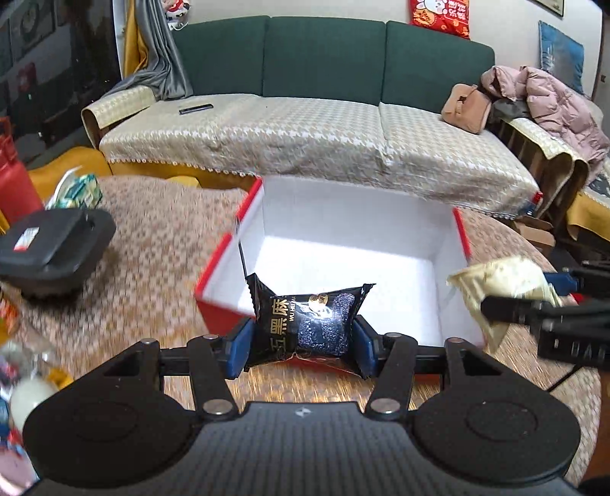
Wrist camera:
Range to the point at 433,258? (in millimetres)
The depth is 413 mm.
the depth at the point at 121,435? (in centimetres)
Its depth is about 4.3 cm.
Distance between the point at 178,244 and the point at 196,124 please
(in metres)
Best guess: 0.798 m.
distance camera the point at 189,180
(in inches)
Around 42.9 in.
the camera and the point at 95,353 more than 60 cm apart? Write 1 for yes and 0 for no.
0
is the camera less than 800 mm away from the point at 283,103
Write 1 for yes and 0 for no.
0
